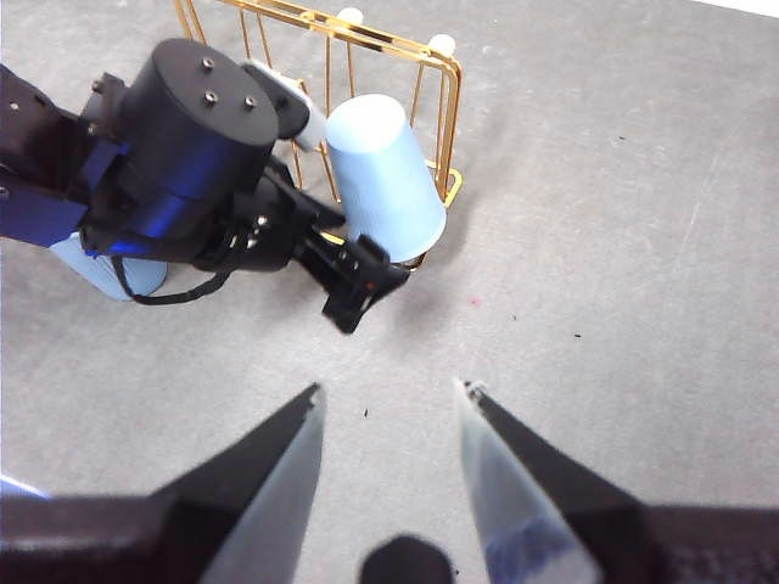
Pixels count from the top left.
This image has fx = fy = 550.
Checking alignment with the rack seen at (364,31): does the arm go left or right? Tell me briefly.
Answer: It's left for the rack seen at (364,31).
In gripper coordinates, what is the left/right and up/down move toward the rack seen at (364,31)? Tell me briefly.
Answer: The gripper should go 2.3 cm left and 10.1 cm up.
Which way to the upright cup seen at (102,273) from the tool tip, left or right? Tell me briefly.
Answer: Pretty sure it's left.
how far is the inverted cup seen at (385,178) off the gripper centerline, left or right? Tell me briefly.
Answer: About 0.9 cm left.
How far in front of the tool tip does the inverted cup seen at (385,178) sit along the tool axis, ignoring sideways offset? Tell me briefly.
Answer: 25.8 cm from the fingertips.
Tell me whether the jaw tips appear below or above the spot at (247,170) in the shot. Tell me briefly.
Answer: The jaw tips appear below the spot at (247,170) in the shot.
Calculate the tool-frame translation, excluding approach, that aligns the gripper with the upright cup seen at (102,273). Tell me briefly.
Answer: Go 22.1 cm left and 6.5 cm down.
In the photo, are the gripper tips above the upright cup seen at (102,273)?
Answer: No.
